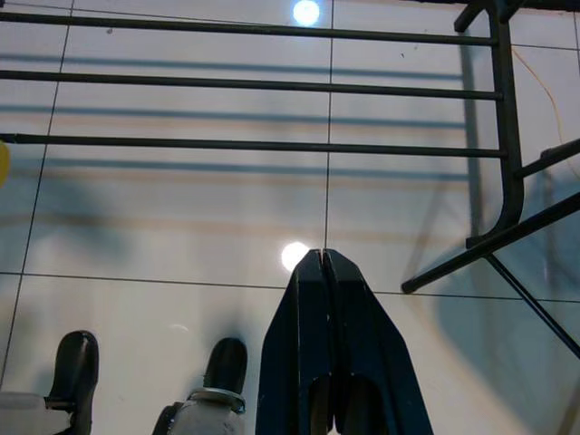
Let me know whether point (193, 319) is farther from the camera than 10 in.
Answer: Yep.
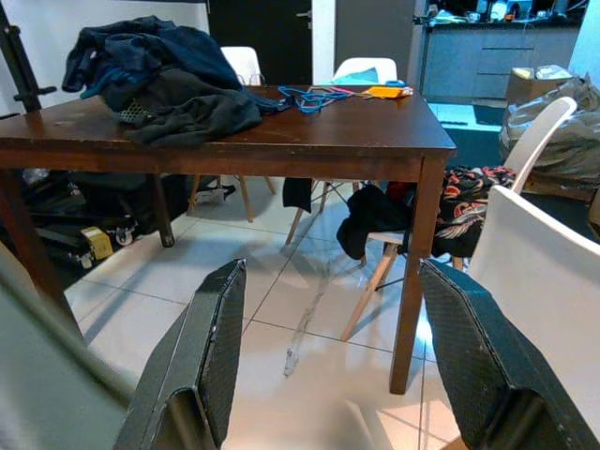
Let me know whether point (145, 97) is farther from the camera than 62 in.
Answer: Nope.
